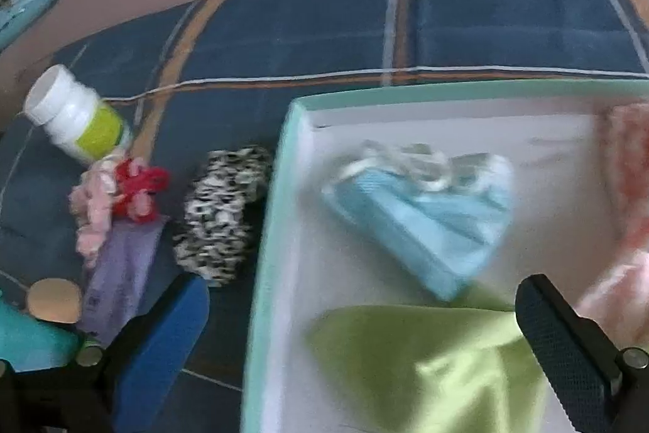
> For a 20 centimeters opening, is the blue face mask at (440,213) narrow enough?
1. Yes
2. No
1
> Now determine: the blue face mask at (440,213) or the green cloth at (451,383), which is farther from the camera?
1. the green cloth
2. the blue face mask
2
